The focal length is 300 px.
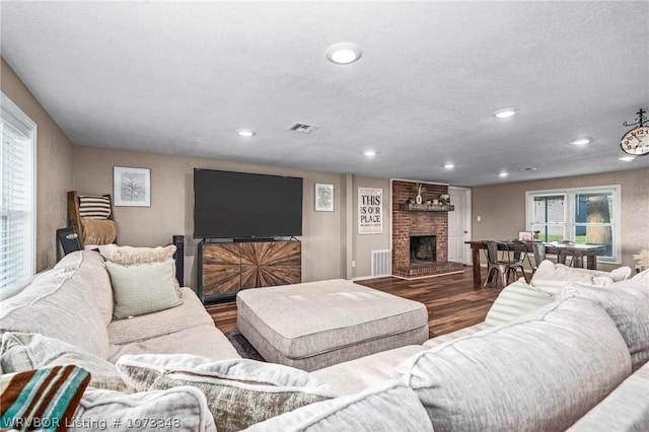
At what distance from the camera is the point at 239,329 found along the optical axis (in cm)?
294

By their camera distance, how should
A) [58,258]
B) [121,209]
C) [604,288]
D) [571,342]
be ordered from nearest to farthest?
[571,342], [604,288], [58,258], [121,209]

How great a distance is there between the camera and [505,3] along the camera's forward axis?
1.24 m

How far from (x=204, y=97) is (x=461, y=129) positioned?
2392 mm

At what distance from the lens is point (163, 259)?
97.7 inches

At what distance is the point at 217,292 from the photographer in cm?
420

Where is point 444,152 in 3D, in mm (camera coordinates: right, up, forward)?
(1621, 855, 4012)

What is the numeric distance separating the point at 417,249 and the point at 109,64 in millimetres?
6876

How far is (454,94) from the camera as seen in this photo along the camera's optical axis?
2154 millimetres

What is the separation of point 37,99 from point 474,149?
14.3 feet

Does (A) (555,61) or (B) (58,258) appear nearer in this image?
(A) (555,61)

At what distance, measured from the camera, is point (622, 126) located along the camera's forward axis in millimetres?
2854

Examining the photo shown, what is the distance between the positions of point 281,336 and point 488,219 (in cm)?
730

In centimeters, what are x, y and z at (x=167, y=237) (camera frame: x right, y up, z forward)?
(-226, -31, 429)

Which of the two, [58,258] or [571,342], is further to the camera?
[58,258]

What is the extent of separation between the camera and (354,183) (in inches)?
237

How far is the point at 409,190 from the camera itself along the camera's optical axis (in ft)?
22.3

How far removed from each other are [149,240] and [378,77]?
149 inches

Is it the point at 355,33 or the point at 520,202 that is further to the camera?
the point at 520,202

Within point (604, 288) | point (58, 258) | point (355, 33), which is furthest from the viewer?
point (58, 258)

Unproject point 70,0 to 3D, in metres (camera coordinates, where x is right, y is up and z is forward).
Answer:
(-1.05, 0.89, 1.22)

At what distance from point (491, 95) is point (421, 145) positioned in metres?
1.49

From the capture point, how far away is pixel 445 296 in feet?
15.2
